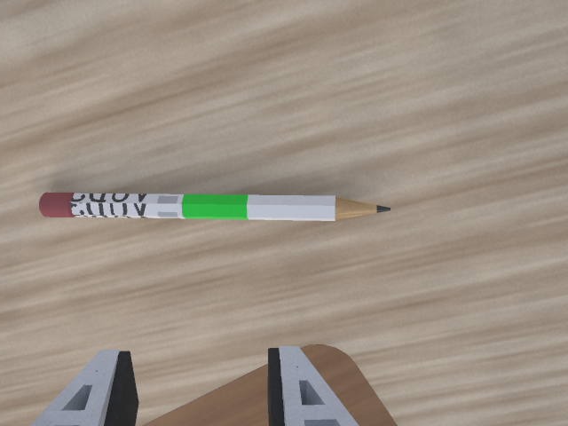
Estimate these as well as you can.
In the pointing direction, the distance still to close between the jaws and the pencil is 0.074 metres.
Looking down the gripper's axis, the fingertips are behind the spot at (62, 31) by 0.103 metres.
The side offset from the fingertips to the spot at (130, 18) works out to 0.025 metres to the left.
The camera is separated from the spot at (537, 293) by 0.201 metres.
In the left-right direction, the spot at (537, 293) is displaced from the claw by 0.106 metres to the right.
